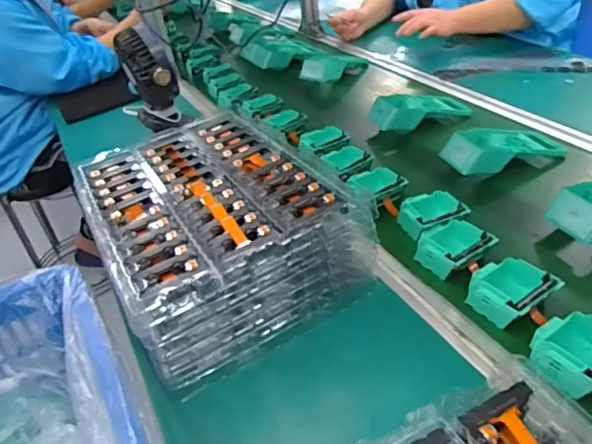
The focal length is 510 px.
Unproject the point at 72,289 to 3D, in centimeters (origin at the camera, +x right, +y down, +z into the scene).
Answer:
(-27.1, 8.2, 62.3)

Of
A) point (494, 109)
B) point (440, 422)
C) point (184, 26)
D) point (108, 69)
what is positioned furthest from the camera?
point (184, 26)

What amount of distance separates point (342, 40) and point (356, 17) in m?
0.07

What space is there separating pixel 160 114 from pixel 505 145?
0.64 m

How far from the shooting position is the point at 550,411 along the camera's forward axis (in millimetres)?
420

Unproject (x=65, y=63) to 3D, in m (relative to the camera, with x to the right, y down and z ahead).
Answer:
(-0.608, -0.419, 1.359)

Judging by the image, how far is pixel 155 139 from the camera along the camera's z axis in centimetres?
78.3

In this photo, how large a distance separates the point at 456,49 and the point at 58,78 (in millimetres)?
1049

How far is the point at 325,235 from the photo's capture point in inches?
21.87

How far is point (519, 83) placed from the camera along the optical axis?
1.13 metres

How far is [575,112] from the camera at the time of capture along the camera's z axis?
1.09 m

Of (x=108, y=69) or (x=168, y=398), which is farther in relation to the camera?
(x=108, y=69)

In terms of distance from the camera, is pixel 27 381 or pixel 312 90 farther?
pixel 312 90

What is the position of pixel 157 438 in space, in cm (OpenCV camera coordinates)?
(-12.1, 18.9, 45.0)

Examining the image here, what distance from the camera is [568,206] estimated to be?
660mm

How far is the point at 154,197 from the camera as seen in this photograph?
0.65 m

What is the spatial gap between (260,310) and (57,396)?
11.50 inches

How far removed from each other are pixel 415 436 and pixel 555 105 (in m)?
0.93

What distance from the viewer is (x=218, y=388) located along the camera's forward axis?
556 millimetres

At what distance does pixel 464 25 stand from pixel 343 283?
35.98 inches

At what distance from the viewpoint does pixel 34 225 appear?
71.60 inches

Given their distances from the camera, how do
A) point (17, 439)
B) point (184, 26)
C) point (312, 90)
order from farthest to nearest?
1. point (184, 26)
2. point (312, 90)
3. point (17, 439)

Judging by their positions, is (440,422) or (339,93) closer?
(440,422)
